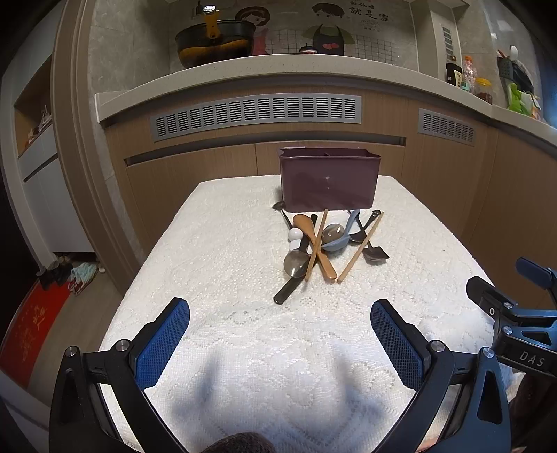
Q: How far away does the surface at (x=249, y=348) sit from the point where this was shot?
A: about 7.2 in
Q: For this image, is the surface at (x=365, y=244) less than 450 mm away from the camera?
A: yes
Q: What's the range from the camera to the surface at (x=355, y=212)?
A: about 14.6 in
